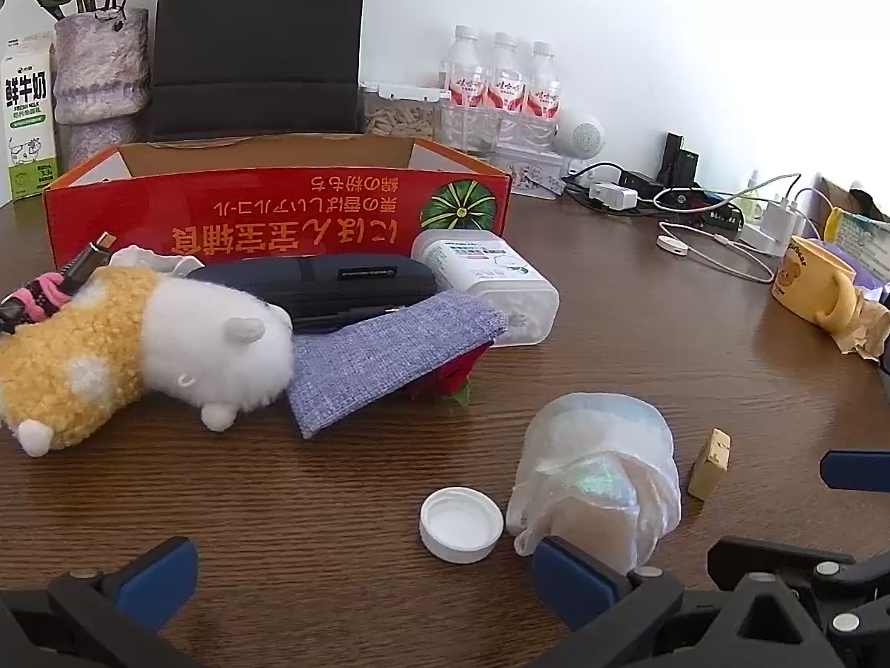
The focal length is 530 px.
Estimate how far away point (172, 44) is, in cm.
49.2
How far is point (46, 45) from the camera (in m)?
0.468
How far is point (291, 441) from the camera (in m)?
0.226
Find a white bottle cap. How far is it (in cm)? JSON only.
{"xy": [462, 523], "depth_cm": 18.6}
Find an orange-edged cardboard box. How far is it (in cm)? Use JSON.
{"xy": [219, 200], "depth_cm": 31.2}
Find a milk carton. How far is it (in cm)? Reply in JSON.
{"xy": [26, 69], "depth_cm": 47.0}
